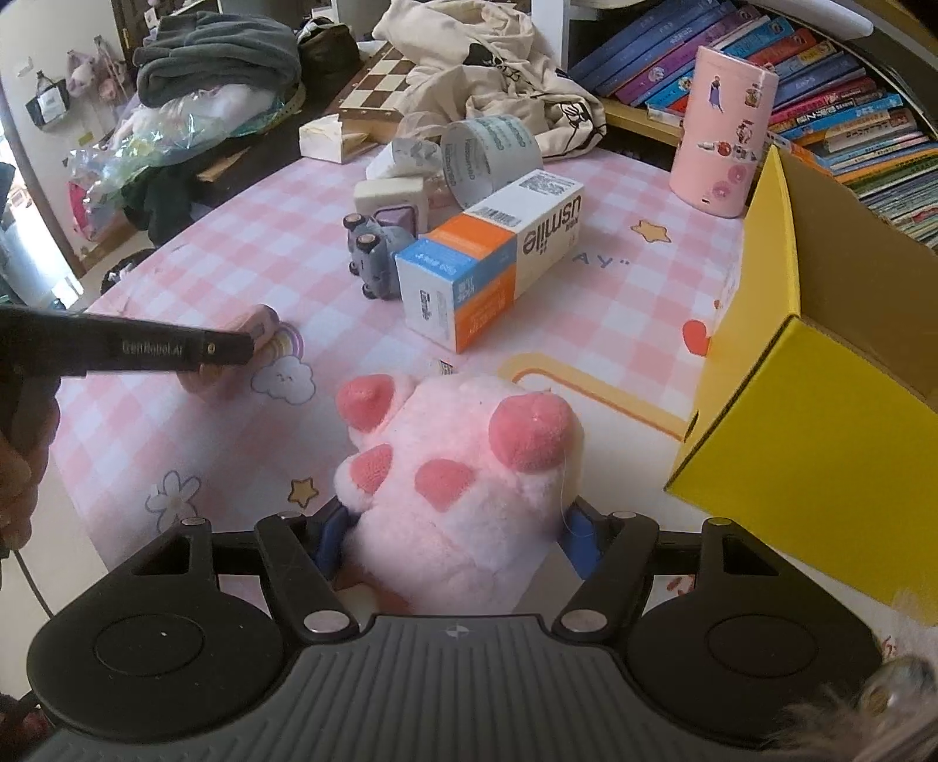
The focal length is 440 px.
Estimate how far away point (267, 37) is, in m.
0.372
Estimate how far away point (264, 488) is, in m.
0.203
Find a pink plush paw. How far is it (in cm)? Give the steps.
Position in the image: (462, 469)
Opposite edges: (424, 498), (459, 461)
Size in pixels = √((459 − 424)² + (498 − 461)²) = 51 px
True size ≈ 1.2 cm
Depth = focal length × true size / size in pixels = 440 × 1.2 / 51 = 10.4 cm
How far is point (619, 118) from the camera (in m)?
0.416
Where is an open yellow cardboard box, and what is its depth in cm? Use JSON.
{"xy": [821, 375], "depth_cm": 10.2}
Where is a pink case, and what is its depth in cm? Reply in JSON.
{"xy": [264, 327], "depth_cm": 25.0}
